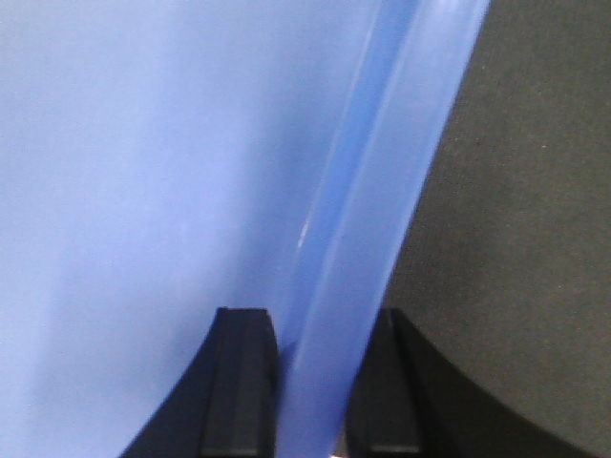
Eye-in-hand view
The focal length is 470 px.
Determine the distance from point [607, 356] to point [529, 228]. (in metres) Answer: 0.08
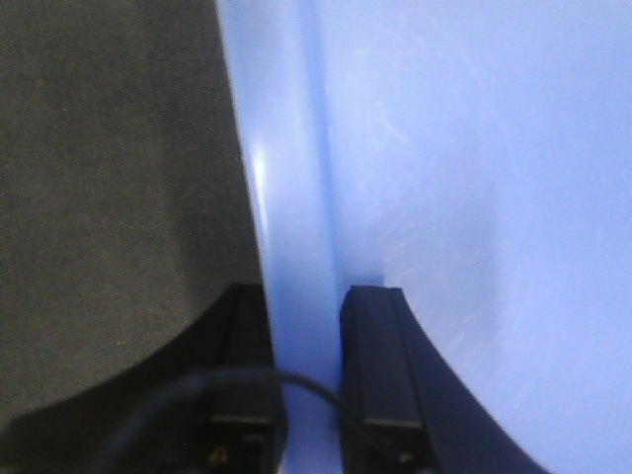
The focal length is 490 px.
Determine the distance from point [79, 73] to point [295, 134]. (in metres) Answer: 0.21
